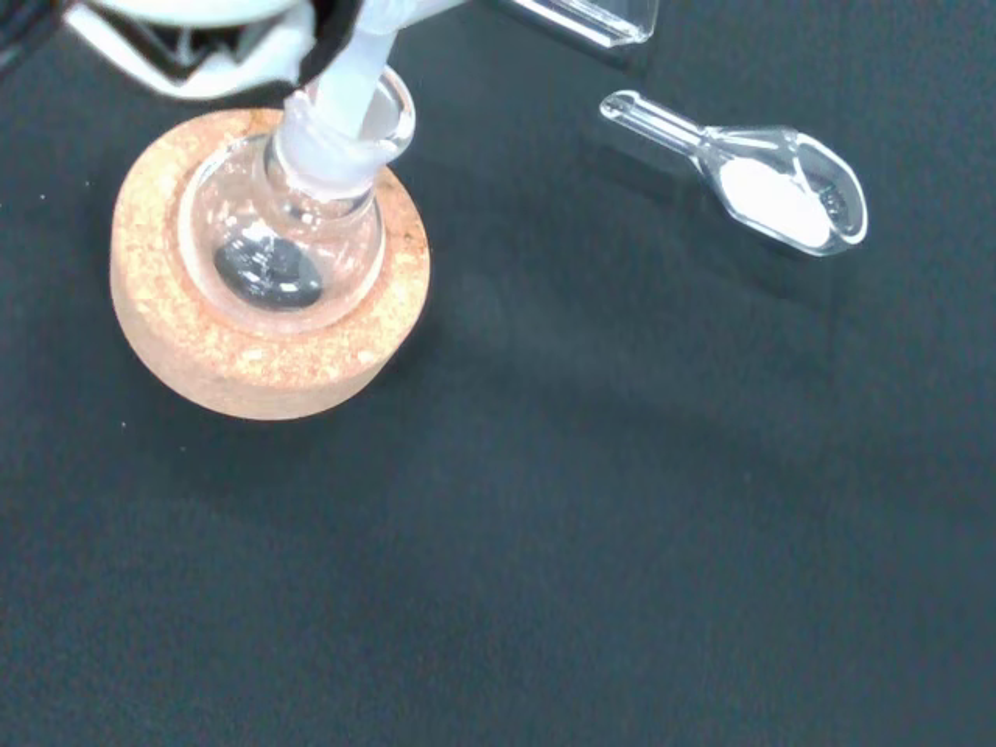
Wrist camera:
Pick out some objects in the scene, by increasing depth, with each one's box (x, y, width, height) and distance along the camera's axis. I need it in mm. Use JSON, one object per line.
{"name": "clear glass container", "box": [179, 68, 237, 267], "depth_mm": 222}
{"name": "cork ring stand", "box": [110, 110, 320, 310], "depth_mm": 226}
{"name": "glass weighing funnel", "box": [601, 90, 267, 167], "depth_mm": 345}

